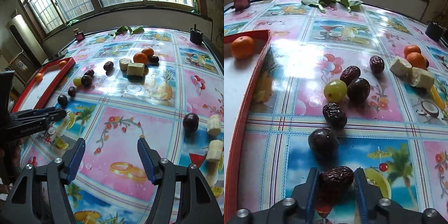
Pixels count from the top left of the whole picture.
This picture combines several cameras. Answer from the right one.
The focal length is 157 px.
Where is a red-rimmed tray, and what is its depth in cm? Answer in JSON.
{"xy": [242, 113], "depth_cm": 11.4}
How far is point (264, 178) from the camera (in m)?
0.118
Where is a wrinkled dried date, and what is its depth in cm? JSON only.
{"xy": [337, 178], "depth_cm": 11.4}
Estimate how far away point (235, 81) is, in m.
0.159
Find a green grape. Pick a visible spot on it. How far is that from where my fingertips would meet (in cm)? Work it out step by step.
Where the fingertips would meet: pixel (336, 173), depth ≈ 13.1 cm
Green grape: pixel (335, 90), depth ≈ 15.4 cm
Ahead = object depth - fingertip depth = 15.4 - 13.1 = 2.3 cm
Right of the fingertips ≈ -0.1 cm
Down from the fingertips ≈ -7.6 cm
Distance = √(ahead² + right² + down²) = √(2.3² + (-0.1)² + (-7.6)²) = 7.9 cm
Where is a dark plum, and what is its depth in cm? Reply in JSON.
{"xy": [323, 142], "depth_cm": 12.3}
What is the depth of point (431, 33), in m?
0.370
